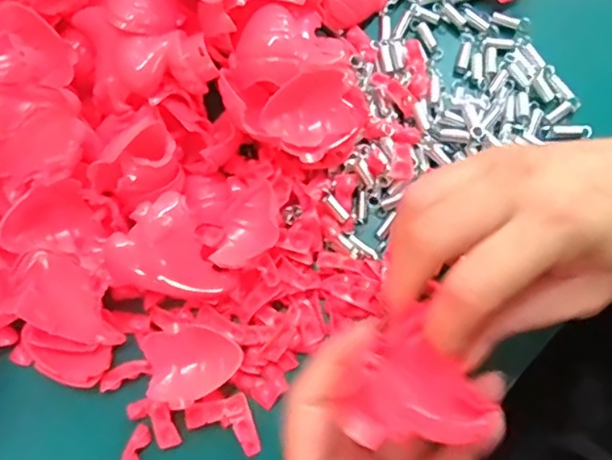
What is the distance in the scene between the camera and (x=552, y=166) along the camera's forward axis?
0.708ft

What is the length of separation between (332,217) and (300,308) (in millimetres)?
50

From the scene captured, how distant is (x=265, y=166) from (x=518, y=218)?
5.49 inches

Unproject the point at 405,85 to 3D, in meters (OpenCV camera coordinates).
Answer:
(0.054, -0.079, 0.316)

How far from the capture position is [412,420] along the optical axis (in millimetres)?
218

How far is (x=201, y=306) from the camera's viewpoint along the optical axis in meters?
0.311

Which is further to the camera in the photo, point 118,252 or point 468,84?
point 468,84

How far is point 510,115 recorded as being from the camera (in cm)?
31.7

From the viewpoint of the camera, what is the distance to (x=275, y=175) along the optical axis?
0.308m

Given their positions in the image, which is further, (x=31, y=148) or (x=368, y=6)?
(x=368, y=6)

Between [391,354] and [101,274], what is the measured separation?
138 mm

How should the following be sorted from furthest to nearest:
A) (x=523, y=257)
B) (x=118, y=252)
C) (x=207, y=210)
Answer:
(x=207, y=210) → (x=118, y=252) → (x=523, y=257)

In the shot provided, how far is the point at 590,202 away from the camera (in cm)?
20.8

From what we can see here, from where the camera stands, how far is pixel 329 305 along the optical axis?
0.303 metres

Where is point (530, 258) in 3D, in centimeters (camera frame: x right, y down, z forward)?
(7.9, 1.0, 20.2)

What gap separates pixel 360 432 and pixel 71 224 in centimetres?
18.6

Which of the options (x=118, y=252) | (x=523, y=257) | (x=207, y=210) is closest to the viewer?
(x=523, y=257)

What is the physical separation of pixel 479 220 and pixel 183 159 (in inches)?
6.43

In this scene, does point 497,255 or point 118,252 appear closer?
point 497,255

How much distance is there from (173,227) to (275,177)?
0.060 metres

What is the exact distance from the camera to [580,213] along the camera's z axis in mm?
205

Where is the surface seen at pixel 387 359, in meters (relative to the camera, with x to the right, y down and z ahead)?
(0.032, 0.051, 0.231)

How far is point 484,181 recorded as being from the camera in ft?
0.714
